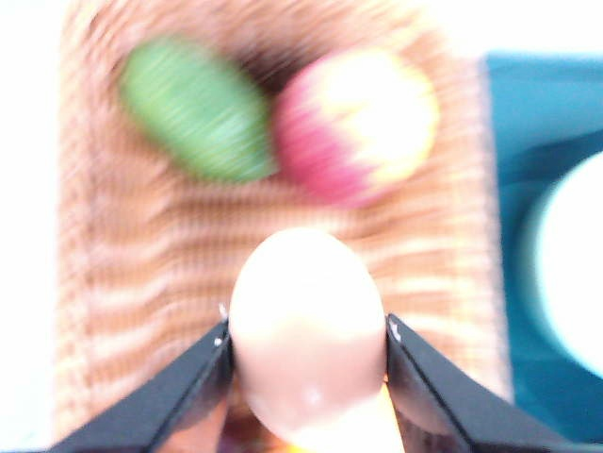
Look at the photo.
Input: Determine whether the spot at x=309, y=402 is positioned at a distance of less than 22 centimeters from the camera.
Output: Yes.
Input: What is the distance between the camera and the spot at x=560, y=73? Round it.
Output: 30 centimeters.
Input: Order the spot at x=38, y=240 and the spot at x=532, y=200 by distance to the camera: which is closest?
Output: The spot at x=38, y=240.
